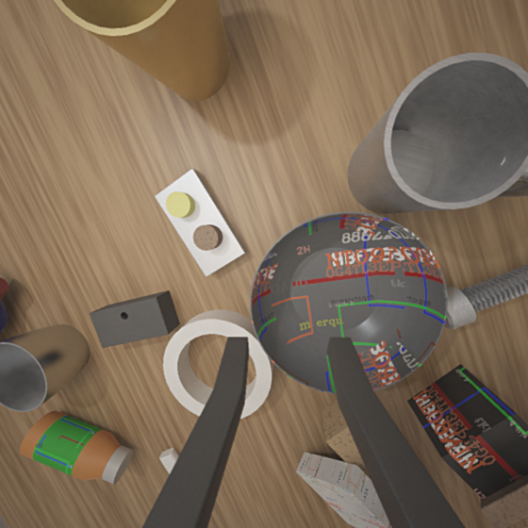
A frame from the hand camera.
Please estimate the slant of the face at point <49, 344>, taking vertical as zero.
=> 4°
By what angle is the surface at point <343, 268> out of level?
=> 0°
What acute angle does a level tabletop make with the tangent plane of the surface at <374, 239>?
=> 46°
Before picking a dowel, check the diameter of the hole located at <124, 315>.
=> 0.8 centimetres
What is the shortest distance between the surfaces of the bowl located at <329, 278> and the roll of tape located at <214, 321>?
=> 1.4 centimetres
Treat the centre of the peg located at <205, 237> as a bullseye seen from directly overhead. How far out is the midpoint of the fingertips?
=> 8.4 centimetres
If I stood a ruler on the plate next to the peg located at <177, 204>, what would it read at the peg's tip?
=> 1.1 centimetres
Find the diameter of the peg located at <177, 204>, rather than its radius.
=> 2.2 centimetres
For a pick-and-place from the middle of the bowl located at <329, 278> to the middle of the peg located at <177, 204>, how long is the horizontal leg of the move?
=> 15.4 centimetres
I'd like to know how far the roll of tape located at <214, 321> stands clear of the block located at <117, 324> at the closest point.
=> 0.4 centimetres
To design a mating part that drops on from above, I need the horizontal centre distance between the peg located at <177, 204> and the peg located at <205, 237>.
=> 3.6 centimetres
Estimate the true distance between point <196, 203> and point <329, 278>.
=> 13.5 centimetres
